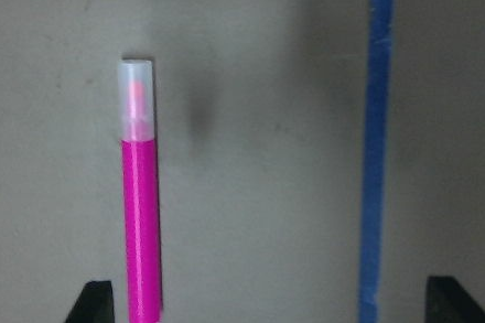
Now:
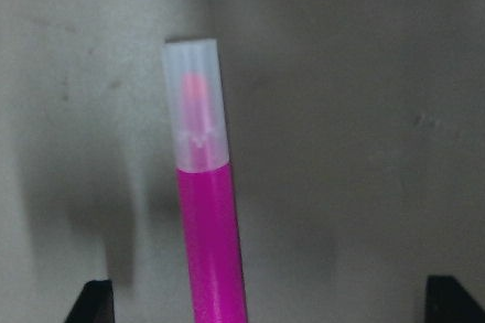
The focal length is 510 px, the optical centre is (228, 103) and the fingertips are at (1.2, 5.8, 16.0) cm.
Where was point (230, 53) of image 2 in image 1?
[164, 71]
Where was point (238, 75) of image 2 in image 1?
[168, 85]
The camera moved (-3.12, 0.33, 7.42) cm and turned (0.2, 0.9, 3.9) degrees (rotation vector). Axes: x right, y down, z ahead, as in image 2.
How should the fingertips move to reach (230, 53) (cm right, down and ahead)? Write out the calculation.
In image 1: (164, 71)
Lens distortion: small
With the camera's turn undone = (164, 71) rotated by (-0.2, -0.9, -3.9) degrees = (154, 77)
Disparity in x = 154 − 230 = -76 px
Pixels from centre = 154 − 228 = -74 px
Depth = (focal length × move right − pixels from centre × move ahead) ÷ disparity = (510 × (-3.12) − (-74) × 7.42) ÷ (-76) = (-1591.2 − (-549.08)) ÷ (-76) = -1042.12 ÷ (-76) = 13.7 cm
Right of the camera = (x − centre x) × depth ÷ focal length = (230 − 228) × 13.7 ÷ 510 = 0.1 cm
Down from the camera = (y − centre y) × depth ÷ focal length = (53 − 103) × 13.7 ÷ 510 = -1.3 cm
From the fingertips = (right, down, depth) − fingertips = (0.1, -1.3, 13.7) − (1.2, 5.8, 16.0) = (-1.1, -7.1, -2.3) cm
Would closing now pinch that exact spot? no
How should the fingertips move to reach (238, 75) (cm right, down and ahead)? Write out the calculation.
In image 1: (168, 85)
Lens distortion: small
With the camera's turn undone = (168, 85) rotated by (-0.2, -0.9, -3.9) degrees = (159, 91)
Disparity in x = 159 − 238 = -79 px
Pixels from centre = 159 − 228 = -69 px
Depth = (focal length × move right − pixels from centre × move ahead) ÷ disparity = (510 × (-3.12) − (-69) × 7.42) ÷ (-79) = (-1591.2 − (-511.98)) ÷ (-79) = -1079.22 ÷ (-79) = 13.7 cm
Right of the camera = (x − centre x) × depth ÷ focal length = (238 − 228) × 13.7 ÷ 510 = 0.3 cm
Down from the camera = (y − centre y) × depth ÷ focal length = (75 − 103) × 13.7 ÷ 510 = -0.8 cm
From the fingertips = (right, down, depth) − fingertips = (0.3, -0.8, 13.7) − (1.2, 5.8, 16.0) = (-0.9, -6.6, -2.3) cm
Would closing now pinch that exact spot? no
